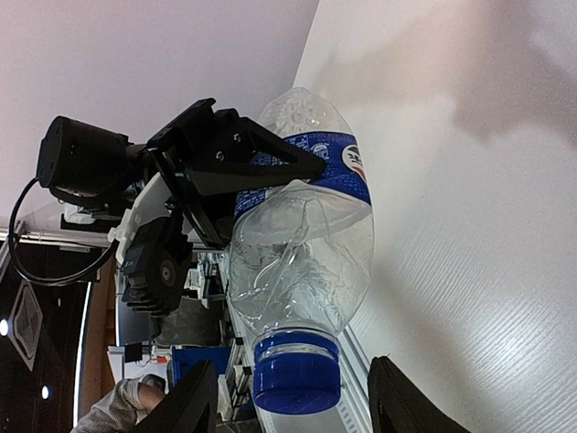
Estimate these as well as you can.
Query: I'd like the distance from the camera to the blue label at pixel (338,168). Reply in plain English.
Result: I'd say 0.17 metres.
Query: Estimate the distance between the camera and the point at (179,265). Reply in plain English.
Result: It's about 0.18 metres away.
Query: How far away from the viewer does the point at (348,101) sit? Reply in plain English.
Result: 0.49 metres, roughly.
